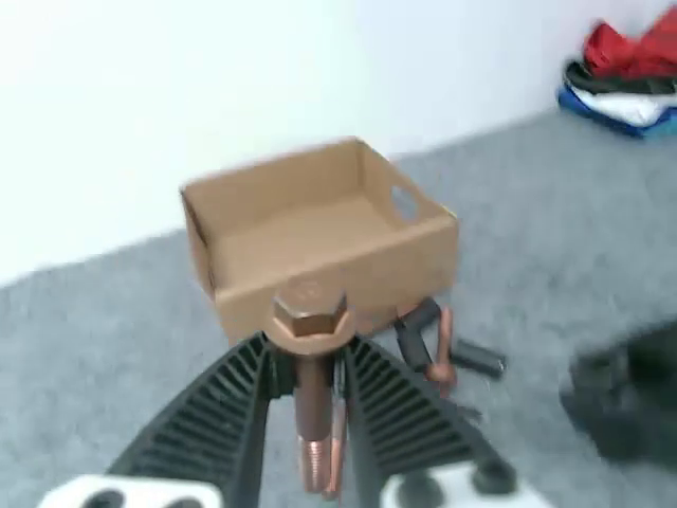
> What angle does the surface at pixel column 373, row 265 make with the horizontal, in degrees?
90
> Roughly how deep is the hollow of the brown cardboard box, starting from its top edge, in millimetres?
67
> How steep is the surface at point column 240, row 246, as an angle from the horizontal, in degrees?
1
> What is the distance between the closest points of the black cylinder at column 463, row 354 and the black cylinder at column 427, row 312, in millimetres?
28
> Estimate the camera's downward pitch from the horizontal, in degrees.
36
